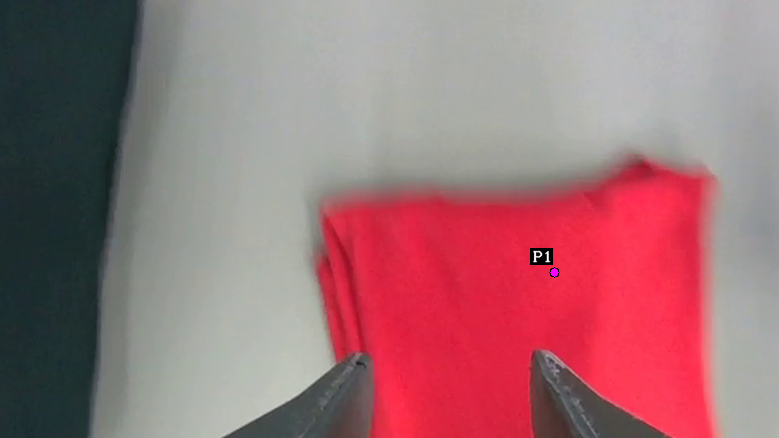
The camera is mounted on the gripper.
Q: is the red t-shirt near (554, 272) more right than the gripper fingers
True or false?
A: True.
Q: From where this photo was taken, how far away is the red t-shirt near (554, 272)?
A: 31.6 cm.
